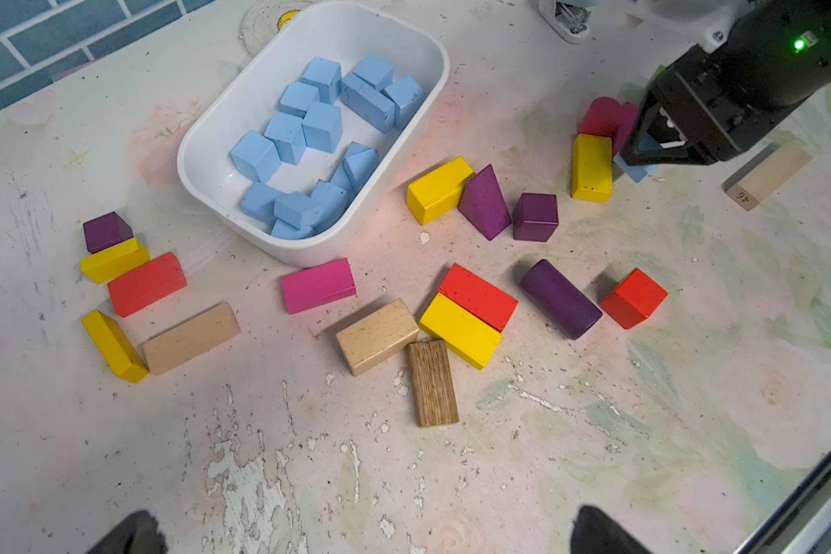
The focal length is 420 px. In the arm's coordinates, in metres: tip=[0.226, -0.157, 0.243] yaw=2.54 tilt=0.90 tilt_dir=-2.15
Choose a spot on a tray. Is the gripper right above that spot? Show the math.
Tray: pixel (193, 157)
Going straight down, the gripper lands at: (373, 491)
Error right in the picture ~ -0.151 m
Error up in the picture ~ 0.242 m
Picture right, in the arm's axes = (cos(yaw), sin(yaw)) = (cos(2.54), sin(2.54)) = (-0.824, 0.566)
Picture up, in the arm's axes = (-sin(yaw), cos(yaw)) = (-0.566, -0.824)
Move = error right * picture right + error up * picture up = -0.151 * (-0.824, 0.566) + 0.242 * (-0.566, -0.824) = (-0.013, -0.285) m
Target = tip + move = (0.226, -0.157) + (-0.013, -0.285) = (0.213, -0.442) m
Length of the move = sqrt((-0.013)**2 + (-0.285)**2) = 0.285 m
Lined up (within 0.02 m)? 0.285 >= 0.02, so no
